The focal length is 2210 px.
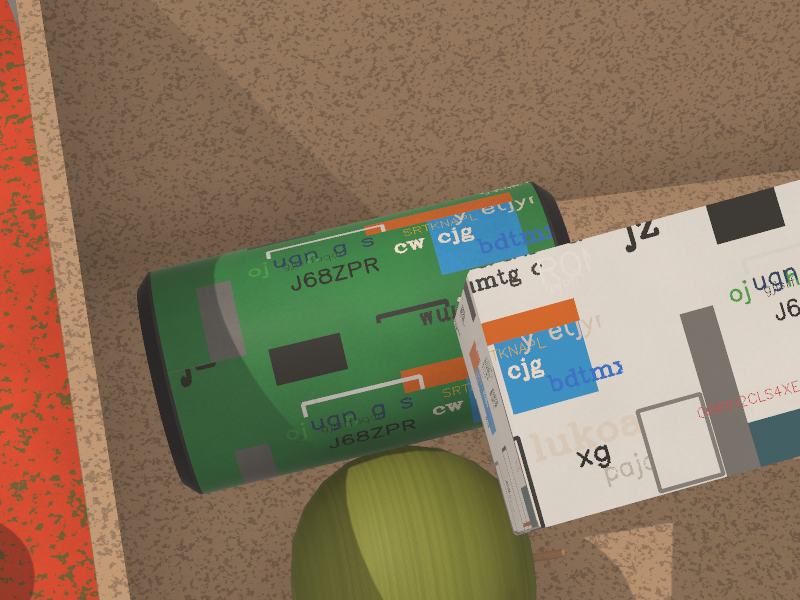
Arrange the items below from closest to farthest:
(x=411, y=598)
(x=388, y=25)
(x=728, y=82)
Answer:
(x=411, y=598), (x=388, y=25), (x=728, y=82)

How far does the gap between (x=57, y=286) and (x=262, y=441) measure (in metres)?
0.096

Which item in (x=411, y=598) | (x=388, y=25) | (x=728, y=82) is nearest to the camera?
(x=411, y=598)

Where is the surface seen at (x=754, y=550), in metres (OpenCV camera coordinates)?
(0.112, 0.079, 0.698)

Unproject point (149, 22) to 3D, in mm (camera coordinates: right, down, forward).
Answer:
(-80, -88, 703)

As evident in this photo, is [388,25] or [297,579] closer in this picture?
[297,579]

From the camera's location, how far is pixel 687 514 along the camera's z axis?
707 mm

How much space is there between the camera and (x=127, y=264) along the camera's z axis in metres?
0.777

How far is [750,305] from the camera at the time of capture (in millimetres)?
511

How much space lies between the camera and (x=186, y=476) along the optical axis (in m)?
0.622

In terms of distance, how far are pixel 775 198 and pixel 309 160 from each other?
0.275 m

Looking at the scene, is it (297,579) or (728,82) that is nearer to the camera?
(297,579)

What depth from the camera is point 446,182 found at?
784mm

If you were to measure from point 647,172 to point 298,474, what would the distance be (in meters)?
0.181

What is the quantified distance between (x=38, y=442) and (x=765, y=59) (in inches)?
11.11

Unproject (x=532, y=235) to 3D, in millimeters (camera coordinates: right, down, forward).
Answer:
(37, -18, 616)

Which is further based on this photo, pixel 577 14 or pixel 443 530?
pixel 577 14

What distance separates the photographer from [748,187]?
0.810 meters

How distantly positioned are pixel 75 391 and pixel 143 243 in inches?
10.22

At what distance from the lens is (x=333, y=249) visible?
2.041 ft

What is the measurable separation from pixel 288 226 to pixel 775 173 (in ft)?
0.596

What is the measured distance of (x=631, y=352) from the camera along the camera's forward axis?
0.510 meters

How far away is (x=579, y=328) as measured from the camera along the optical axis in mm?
510
